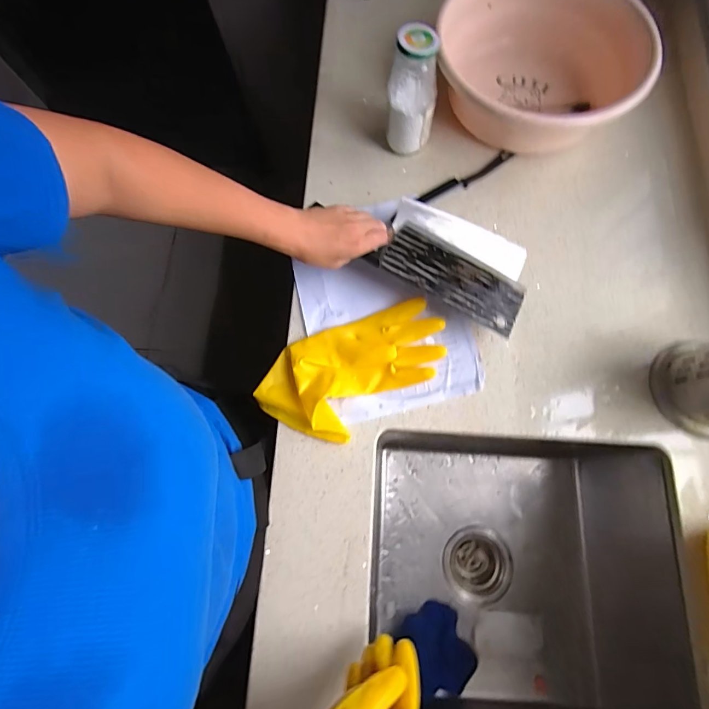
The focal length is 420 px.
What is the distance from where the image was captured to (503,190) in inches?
23.24

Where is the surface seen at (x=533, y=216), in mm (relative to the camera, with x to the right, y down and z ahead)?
(260, -202, 583)

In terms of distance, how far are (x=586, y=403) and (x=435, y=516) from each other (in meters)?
0.311

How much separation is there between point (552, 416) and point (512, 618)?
0.354m

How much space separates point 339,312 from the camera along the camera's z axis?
55.8 cm

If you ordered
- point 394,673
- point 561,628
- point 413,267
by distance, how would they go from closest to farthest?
point 394,673, point 413,267, point 561,628

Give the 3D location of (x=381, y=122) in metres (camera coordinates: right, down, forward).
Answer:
(0.042, -0.356, 0.609)

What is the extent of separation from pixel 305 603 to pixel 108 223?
1.070m

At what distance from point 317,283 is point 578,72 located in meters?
0.554

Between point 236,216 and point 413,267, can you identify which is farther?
point 413,267

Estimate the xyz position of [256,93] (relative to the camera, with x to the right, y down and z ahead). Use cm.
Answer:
(-25.5, -69.1, 106.1)

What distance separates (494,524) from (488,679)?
207 mm

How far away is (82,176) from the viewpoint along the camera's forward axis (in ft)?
1.059

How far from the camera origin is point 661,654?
65.5 centimetres

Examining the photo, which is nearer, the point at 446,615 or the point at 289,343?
the point at 289,343

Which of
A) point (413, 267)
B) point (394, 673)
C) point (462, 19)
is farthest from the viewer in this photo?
point (462, 19)

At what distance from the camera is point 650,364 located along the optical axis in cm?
53.2

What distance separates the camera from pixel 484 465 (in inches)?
28.06

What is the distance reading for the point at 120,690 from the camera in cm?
19.4

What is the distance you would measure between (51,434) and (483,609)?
680 mm

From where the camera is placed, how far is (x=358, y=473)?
0.513 m

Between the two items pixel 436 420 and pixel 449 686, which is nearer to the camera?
pixel 436 420

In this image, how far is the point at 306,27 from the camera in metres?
0.881
